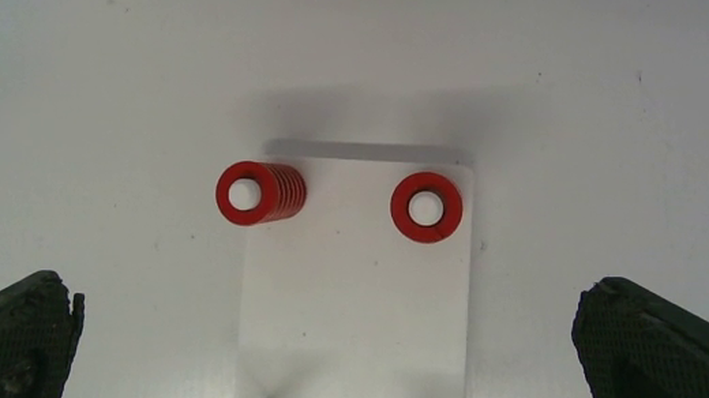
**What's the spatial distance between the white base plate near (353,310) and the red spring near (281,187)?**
Roughly 8.1cm.

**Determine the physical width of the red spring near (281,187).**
Roughly 2.7cm.

